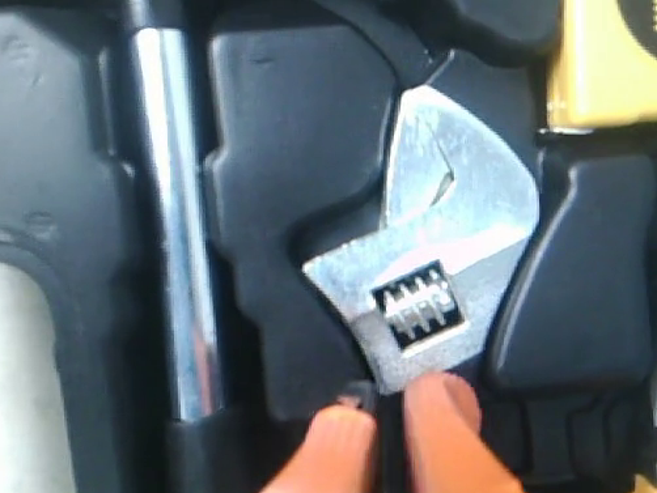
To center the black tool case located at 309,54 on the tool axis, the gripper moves 16 millimetres left and 64 millimetres up.
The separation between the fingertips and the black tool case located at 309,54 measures 74 millimetres.
